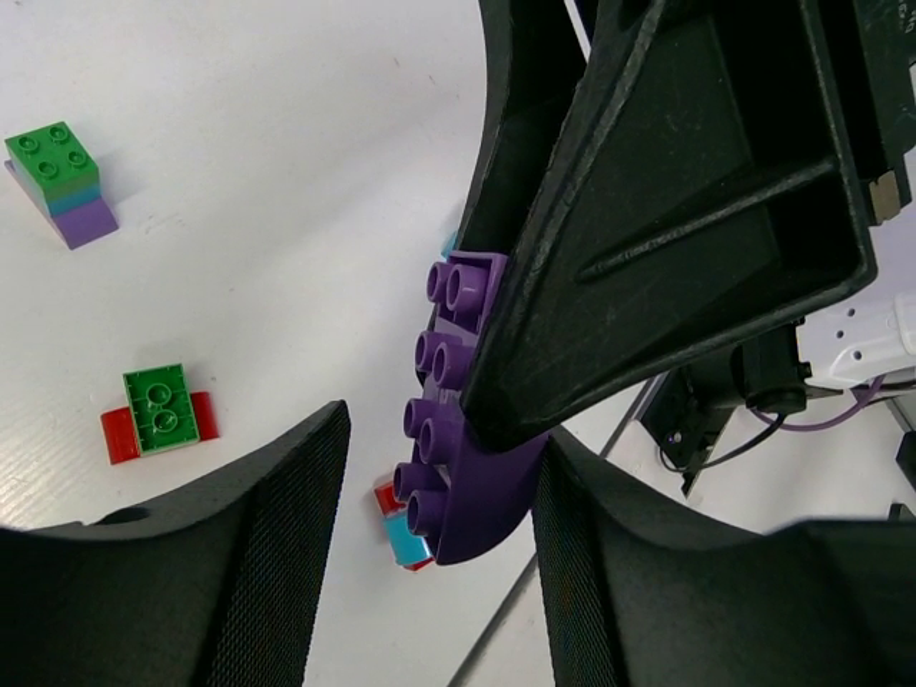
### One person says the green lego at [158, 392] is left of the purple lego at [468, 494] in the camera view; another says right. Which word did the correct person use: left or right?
left

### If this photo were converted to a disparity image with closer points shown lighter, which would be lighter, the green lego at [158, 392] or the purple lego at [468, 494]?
the purple lego

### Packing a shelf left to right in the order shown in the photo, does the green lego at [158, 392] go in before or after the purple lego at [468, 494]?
before

